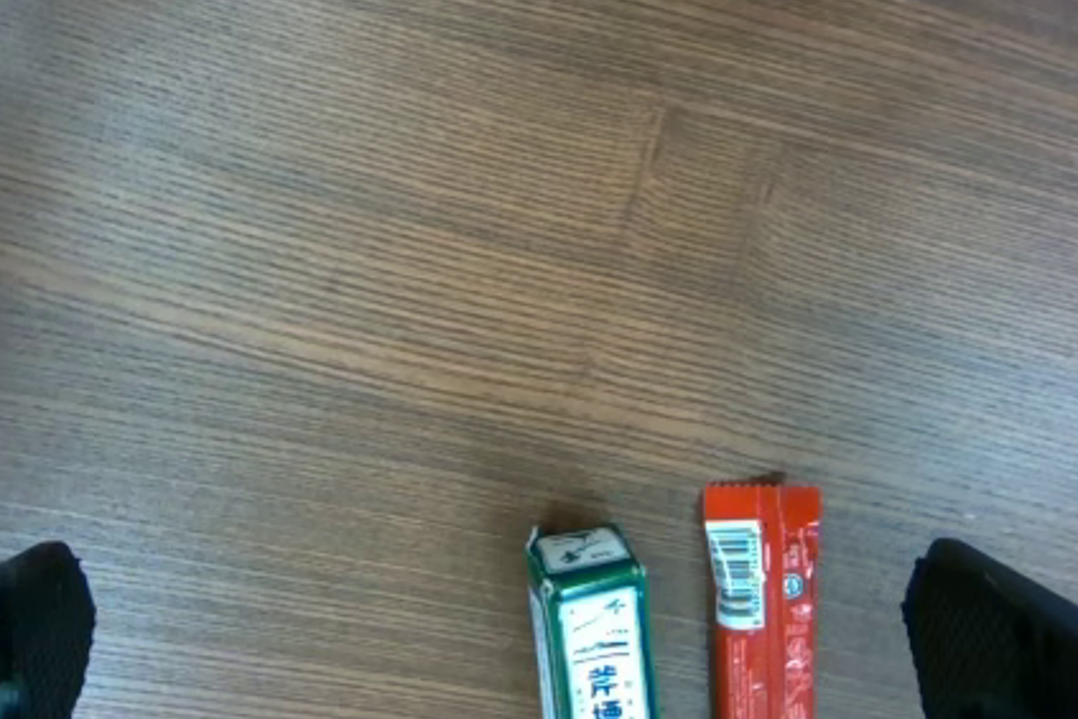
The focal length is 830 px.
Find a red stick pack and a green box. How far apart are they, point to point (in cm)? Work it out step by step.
Red stick pack: pixel (760, 513), depth: about 24.7 cm
Green box: pixel (589, 585), depth: about 22.2 cm
Offset across the image: about 5.5 cm
Depth offset = 24.7 - 22.2 = 2.5 cm
Total distance = sqrt(offset across the image^2 + depth offset^2) = sqrt(5.5^2 + 2.5^2) = 6.0 cm
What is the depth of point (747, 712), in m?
0.251
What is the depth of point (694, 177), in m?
0.240
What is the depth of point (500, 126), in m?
0.233
